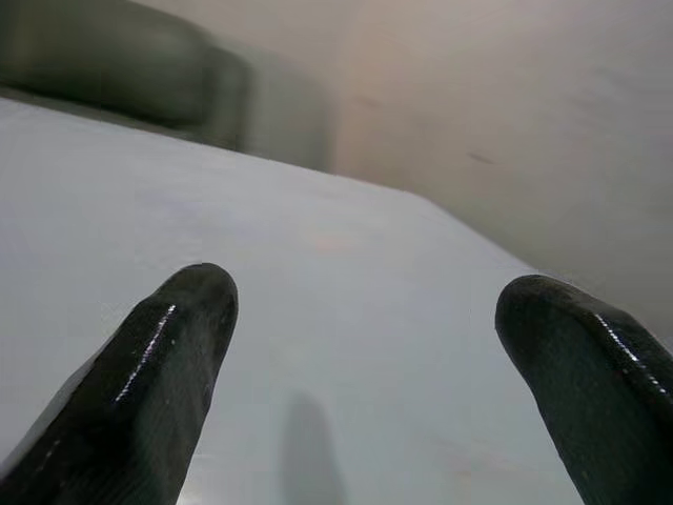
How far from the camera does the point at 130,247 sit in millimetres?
297

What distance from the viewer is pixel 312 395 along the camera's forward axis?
0.21 meters

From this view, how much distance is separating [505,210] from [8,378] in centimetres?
86.8

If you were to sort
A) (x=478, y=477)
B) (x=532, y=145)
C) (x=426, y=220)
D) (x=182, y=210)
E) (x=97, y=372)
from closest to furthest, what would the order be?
(x=97, y=372) → (x=478, y=477) → (x=182, y=210) → (x=426, y=220) → (x=532, y=145)

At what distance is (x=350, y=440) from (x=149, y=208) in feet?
0.93

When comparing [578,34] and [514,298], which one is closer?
[514,298]

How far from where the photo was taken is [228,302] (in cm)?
9.6

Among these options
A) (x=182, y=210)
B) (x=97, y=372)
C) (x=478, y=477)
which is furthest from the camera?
(x=182, y=210)

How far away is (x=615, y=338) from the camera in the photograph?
2.67 inches

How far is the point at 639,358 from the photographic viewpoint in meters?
0.06

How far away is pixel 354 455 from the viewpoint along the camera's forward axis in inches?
7.13

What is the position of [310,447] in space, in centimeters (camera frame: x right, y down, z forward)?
(-1.2, 8.1, 17.8)

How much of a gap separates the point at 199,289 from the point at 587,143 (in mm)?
920

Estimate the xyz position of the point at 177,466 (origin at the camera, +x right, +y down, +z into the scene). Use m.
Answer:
(-0.027, 0.035, 0.071)

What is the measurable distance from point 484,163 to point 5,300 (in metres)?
0.90

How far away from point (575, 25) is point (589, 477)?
3.294ft

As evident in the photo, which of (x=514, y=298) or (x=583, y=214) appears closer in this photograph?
(x=514, y=298)

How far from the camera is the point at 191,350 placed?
0.242 ft

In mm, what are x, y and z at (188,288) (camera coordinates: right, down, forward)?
(-30, 7, 83)

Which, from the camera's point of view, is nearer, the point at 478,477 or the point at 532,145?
the point at 478,477

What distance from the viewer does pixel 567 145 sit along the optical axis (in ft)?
2.71

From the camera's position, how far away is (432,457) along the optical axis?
19.4 cm

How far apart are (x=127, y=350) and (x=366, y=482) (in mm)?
139
